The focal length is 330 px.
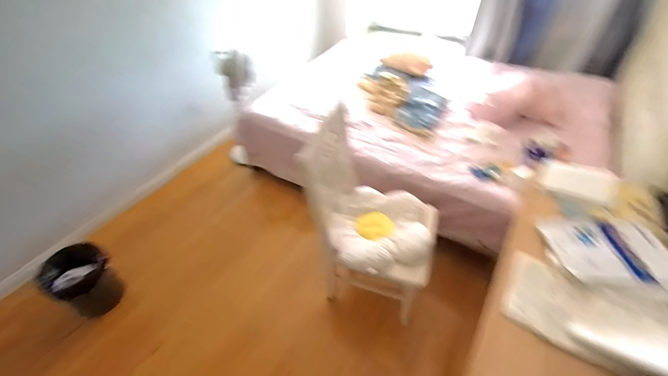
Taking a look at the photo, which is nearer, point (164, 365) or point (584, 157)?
point (164, 365)

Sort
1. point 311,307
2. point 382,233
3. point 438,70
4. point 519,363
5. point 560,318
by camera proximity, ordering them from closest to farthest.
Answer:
point 519,363
point 560,318
point 382,233
point 311,307
point 438,70

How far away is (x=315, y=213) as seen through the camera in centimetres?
147.1

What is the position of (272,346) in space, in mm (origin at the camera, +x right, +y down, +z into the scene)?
(-278, 709, 1460)

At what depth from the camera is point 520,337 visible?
27.77 inches

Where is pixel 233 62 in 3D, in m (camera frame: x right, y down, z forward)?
(-0.553, -0.689, 1.791)

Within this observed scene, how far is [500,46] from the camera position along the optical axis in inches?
94.31

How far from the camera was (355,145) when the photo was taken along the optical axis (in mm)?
1713

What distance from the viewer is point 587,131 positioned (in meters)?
1.669

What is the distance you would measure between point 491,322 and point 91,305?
1.659 metres

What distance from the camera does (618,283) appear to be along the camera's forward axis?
0.819 metres

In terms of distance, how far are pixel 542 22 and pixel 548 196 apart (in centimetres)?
178.3

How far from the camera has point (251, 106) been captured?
216.6 centimetres

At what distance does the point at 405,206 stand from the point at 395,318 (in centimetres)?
49.8

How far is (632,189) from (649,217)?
94 millimetres

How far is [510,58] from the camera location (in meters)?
2.396

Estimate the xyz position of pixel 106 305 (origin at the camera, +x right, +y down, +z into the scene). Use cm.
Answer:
(-105.8, 54.8, 151.2)

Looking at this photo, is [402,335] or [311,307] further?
[311,307]

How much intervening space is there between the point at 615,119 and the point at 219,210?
2.232 meters

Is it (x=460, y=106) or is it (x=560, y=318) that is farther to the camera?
(x=460, y=106)

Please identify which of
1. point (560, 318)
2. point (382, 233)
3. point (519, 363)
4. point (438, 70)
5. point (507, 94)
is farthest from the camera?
point (438, 70)

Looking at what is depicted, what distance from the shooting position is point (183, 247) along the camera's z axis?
1836 mm

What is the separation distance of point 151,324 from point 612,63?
3.034 metres
